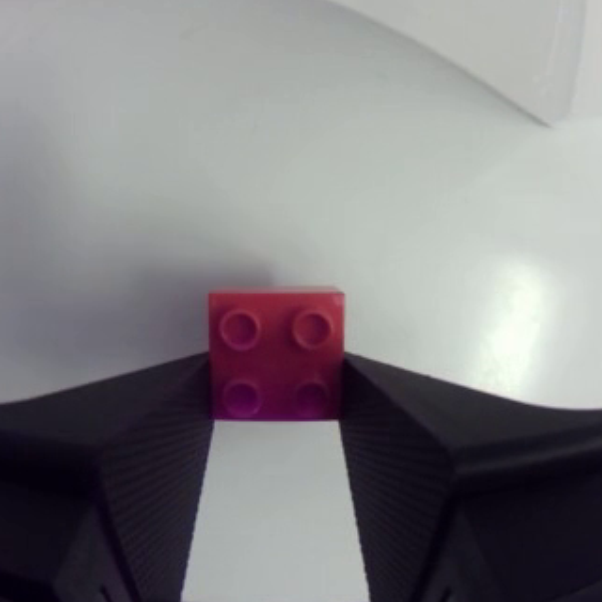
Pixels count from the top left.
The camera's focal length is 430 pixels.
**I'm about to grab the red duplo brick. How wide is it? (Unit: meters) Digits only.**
0.031

